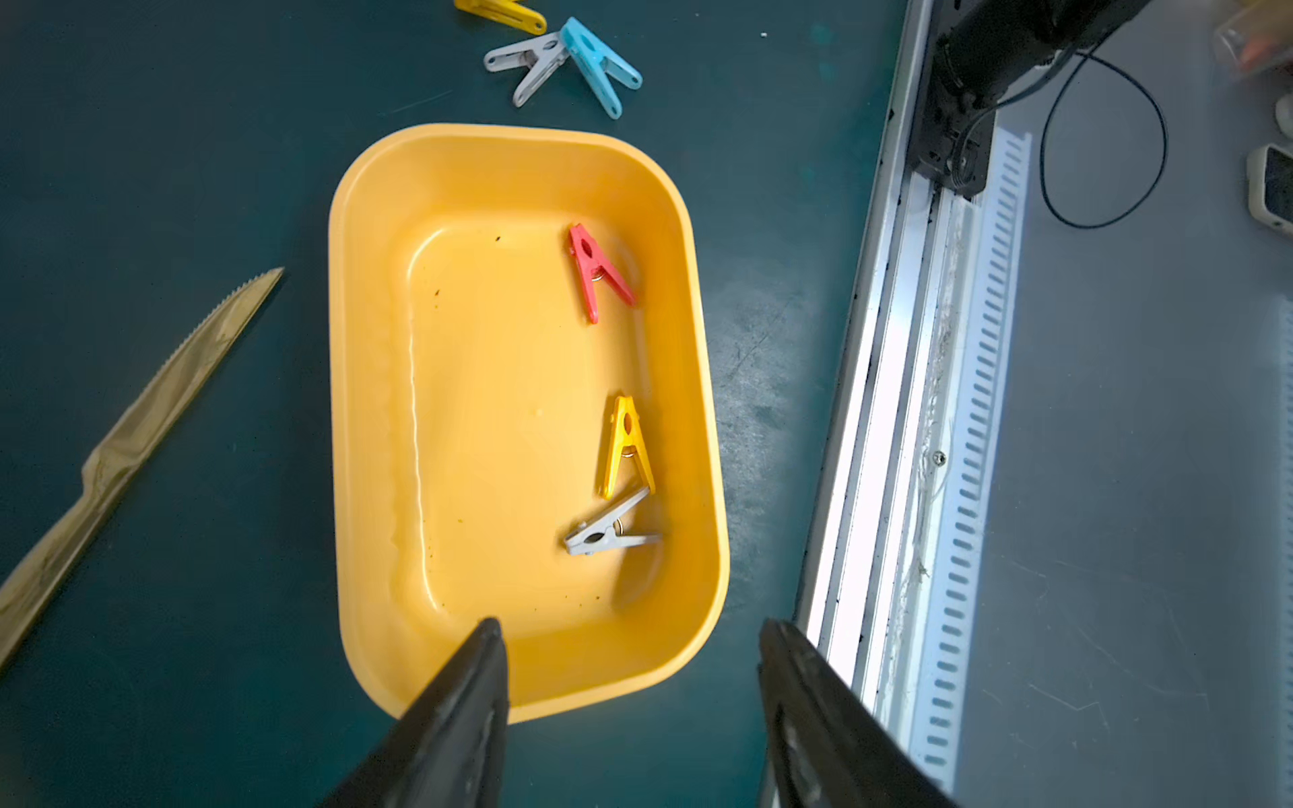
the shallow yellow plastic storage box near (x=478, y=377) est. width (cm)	17.0
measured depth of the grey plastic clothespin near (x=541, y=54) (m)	0.279
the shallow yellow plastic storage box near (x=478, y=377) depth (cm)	25.4
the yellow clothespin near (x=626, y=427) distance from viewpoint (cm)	27.2
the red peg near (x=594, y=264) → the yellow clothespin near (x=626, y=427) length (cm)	9.3
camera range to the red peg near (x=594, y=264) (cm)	26.9
